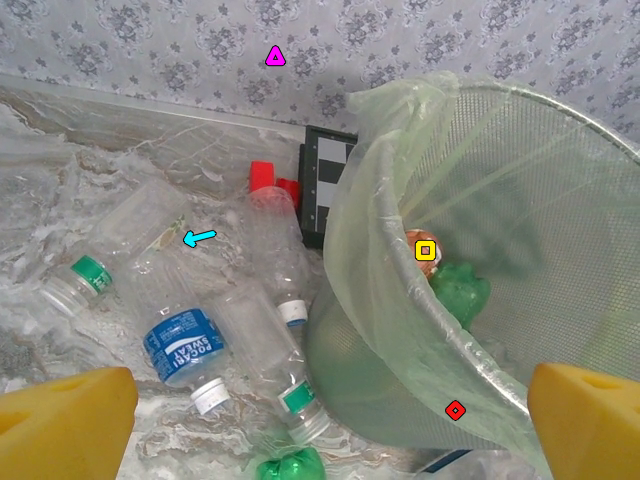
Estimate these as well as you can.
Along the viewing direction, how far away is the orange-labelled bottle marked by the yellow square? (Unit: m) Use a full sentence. The orange-labelled bottle marked by the yellow square is at a depth of 0.416 meters.
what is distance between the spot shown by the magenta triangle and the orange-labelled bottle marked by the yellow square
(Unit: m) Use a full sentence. Measured point to point, the spot shown by the magenta triangle and the orange-labelled bottle marked by the yellow square are 0.340 meters apart.
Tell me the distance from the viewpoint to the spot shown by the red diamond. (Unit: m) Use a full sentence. The spot shown by the red diamond lies at roughly 0.208 meters from the camera.
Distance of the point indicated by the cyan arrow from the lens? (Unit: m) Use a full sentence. The camera is separated from the point indicated by the cyan arrow by 0.471 meters.
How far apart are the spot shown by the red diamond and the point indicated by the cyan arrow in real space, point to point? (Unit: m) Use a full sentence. Measured in 3D, the distance from the spot shown by the red diamond to the point indicated by the cyan arrow is 0.365 meters.
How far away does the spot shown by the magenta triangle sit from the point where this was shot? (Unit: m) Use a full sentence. The distance from the camera to the spot shown by the magenta triangle is 0.538 meters.
